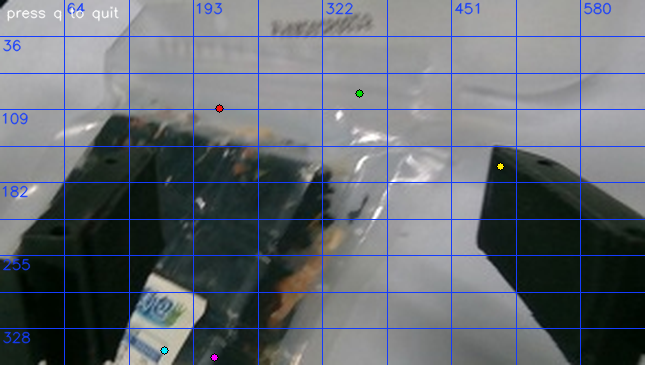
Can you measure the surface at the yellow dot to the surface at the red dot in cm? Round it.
15cm
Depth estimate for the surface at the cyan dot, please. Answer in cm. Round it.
15cm
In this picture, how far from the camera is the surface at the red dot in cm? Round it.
21cm
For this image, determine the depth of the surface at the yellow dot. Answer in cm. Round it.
10cm
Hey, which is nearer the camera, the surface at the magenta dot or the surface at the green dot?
the surface at the magenta dot
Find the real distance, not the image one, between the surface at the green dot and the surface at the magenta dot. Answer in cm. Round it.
11cm
